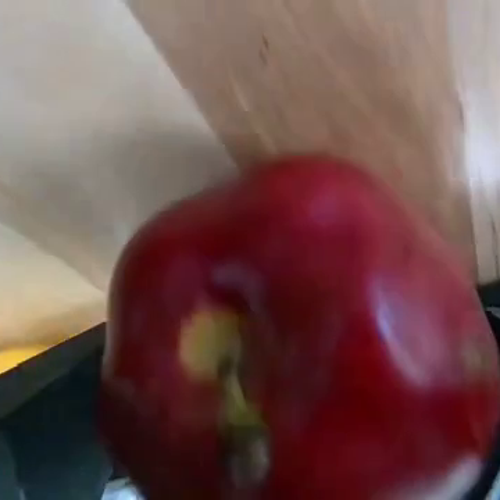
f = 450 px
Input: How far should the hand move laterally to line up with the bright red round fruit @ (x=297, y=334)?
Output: 0.8 cm left
